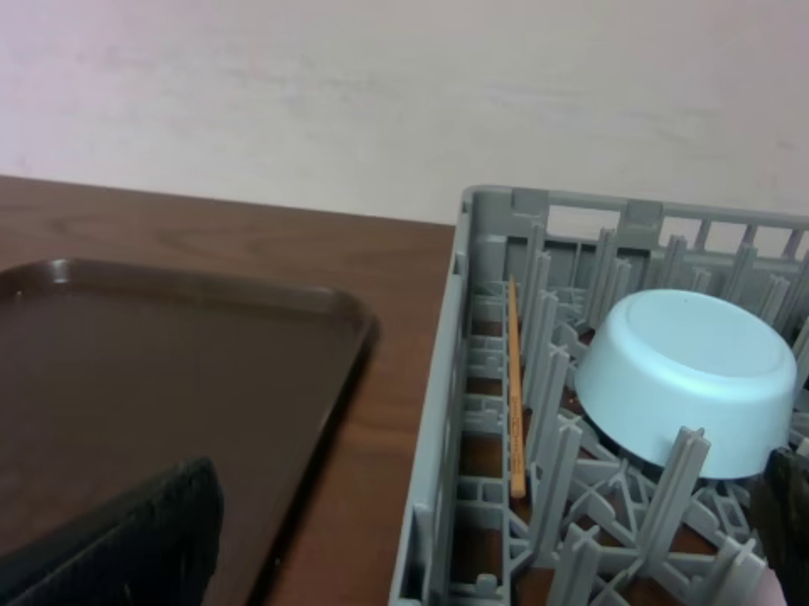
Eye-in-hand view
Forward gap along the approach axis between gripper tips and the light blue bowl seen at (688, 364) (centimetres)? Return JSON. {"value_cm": 15.5}
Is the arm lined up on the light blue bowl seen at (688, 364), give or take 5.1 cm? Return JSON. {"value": false}
